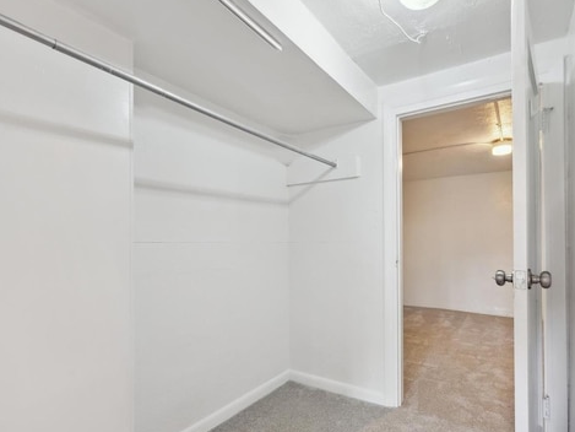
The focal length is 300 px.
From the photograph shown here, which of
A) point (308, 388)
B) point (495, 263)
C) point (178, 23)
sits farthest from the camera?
point (495, 263)

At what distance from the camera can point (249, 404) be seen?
2.07 metres

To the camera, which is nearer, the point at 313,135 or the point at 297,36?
the point at 297,36

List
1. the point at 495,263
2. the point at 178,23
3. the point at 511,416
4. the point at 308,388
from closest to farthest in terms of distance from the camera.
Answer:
the point at 178,23 < the point at 511,416 < the point at 308,388 < the point at 495,263

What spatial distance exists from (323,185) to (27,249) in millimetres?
1687

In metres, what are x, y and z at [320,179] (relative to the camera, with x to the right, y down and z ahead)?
(0.27, -0.27, 2.33)

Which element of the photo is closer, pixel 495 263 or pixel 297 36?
pixel 297 36

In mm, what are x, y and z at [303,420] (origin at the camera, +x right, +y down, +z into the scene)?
(112, 1265, 1840)

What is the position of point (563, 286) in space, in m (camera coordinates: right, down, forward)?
(1.48, 0.38, 1.42)

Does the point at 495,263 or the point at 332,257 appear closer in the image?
the point at 332,257

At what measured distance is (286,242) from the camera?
2505mm

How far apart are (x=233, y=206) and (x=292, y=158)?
678mm

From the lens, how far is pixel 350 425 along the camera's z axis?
5.71ft

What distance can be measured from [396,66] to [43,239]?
1.92 meters

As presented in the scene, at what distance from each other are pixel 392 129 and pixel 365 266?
3.17 feet

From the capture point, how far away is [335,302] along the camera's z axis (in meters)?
2.23

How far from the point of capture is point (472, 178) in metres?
4.30

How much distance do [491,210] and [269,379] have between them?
386 cm

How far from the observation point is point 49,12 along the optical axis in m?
1.21

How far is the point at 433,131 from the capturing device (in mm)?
2855

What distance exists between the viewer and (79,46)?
1279 millimetres

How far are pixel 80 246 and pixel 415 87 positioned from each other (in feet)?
6.54

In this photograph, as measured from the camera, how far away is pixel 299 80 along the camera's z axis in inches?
65.0
